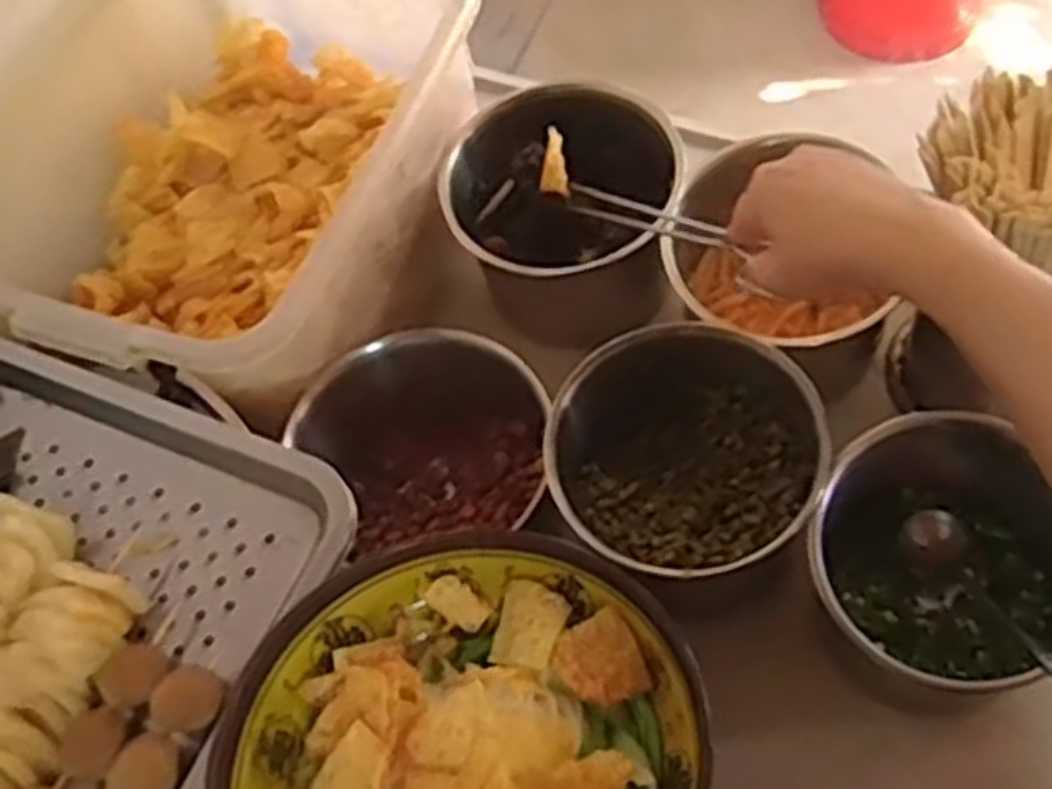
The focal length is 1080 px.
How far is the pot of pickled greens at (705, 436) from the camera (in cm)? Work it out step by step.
Endpoints: (544, 452), (832, 452)
True size: about 18.9 cm
Size in pixels = 832 - 544 = 288 px
Depth = focal length * true size / size in pixels = 1080 * 18.9 / 288 = 70.9 cm
